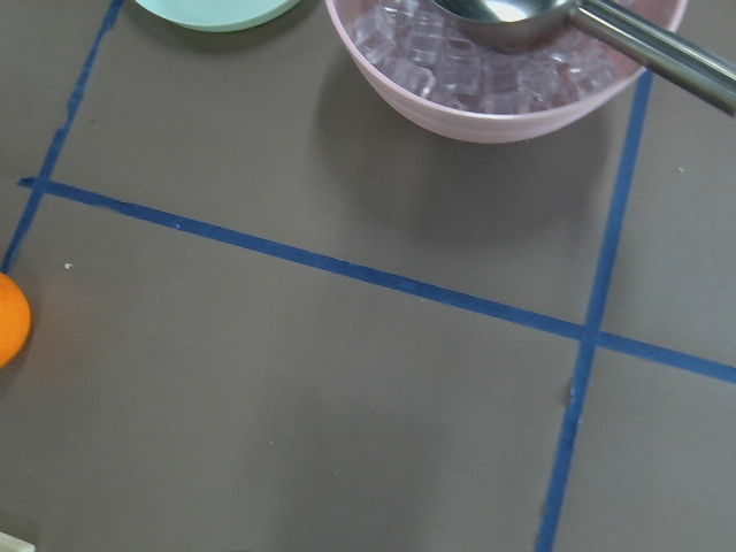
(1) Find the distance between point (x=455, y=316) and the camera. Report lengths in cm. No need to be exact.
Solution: 35 cm.
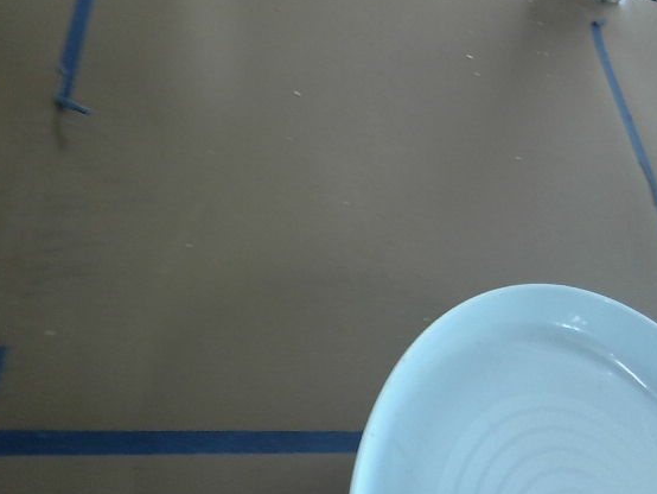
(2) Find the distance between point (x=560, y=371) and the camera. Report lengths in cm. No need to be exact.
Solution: 23 cm.
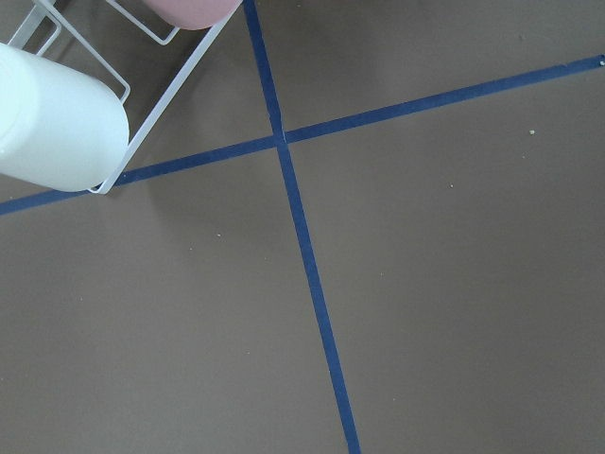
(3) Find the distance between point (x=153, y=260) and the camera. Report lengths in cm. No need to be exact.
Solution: 38 cm.
